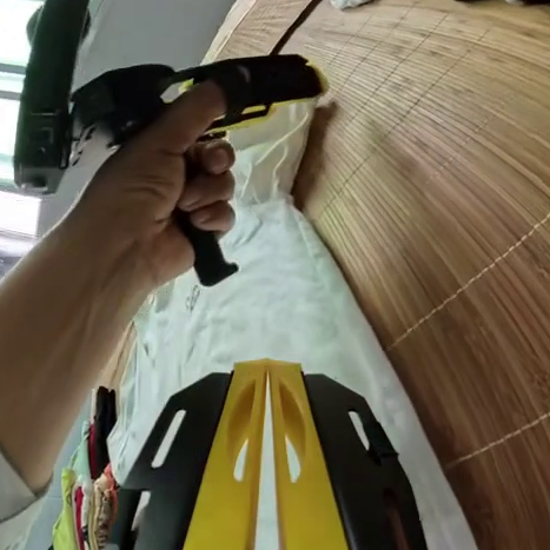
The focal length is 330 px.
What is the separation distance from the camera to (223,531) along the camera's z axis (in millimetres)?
52

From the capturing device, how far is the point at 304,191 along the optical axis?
0.329m

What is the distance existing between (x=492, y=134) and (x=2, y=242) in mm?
3169

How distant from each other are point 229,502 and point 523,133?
221 millimetres

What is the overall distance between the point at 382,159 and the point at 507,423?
0.671ft

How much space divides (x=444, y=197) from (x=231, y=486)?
19.5 cm

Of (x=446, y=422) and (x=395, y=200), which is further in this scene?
(x=395, y=200)

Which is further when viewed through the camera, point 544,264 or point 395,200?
point 395,200

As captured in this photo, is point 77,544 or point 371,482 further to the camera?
point 77,544

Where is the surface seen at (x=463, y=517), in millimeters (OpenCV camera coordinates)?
(88, 101, 104)

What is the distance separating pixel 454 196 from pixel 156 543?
0.213 metres

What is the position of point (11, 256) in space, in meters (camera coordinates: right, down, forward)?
(-2.148, -0.314, 2.255)

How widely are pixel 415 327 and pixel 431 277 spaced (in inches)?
1.22

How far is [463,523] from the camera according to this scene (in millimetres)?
103

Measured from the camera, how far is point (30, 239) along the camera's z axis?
239.6 centimetres

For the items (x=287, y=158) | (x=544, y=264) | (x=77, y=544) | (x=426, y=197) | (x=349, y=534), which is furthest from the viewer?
(x=77, y=544)

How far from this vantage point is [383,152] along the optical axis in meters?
0.251

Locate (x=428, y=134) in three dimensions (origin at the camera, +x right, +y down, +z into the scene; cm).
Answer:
(10.3, -10.3, 21.3)

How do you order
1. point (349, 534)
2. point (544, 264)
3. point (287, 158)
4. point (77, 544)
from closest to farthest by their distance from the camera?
point (349, 534) < point (544, 264) < point (287, 158) < point (77, 544)

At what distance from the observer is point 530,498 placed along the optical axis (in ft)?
0.296

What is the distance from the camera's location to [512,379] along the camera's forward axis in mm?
121

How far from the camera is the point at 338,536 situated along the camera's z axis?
2.02 inches

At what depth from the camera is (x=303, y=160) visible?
1.147 ft
